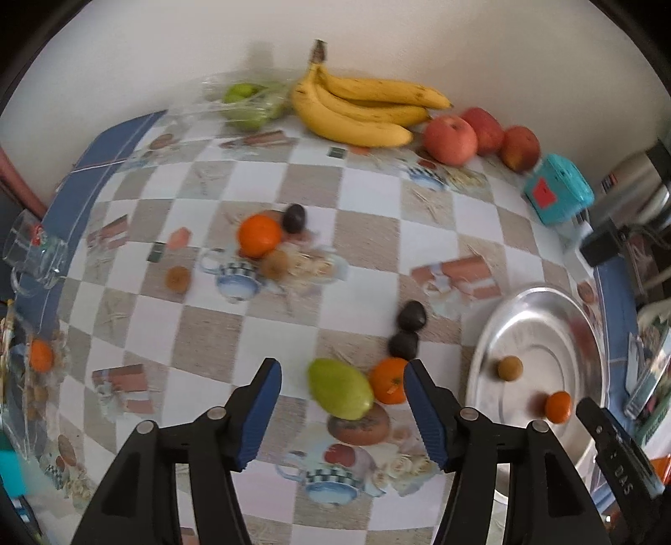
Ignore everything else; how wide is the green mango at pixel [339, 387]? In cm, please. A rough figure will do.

5 cm

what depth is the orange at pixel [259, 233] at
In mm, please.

Close to 212 mm.

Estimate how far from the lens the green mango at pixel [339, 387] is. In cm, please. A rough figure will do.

It's about 17 cm away.

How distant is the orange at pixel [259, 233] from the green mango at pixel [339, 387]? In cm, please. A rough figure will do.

My estimate is 14 cm.

